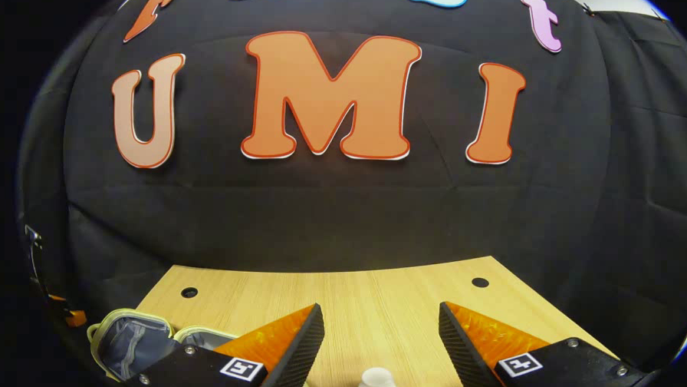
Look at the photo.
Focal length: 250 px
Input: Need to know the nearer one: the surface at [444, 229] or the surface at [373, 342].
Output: I'd say the surface at [373, 342].
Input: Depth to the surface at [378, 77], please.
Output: The camera is 17.4 inches from the surface at [378, 77].
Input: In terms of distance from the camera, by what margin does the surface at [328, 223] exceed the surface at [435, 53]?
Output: I'd say 6.7 inches.
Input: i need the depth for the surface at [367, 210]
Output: 23.0 inches.
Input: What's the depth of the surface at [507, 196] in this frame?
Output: I'd estimate 23.8 inches.
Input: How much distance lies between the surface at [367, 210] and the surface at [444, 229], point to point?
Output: It's about 9.3 inches.
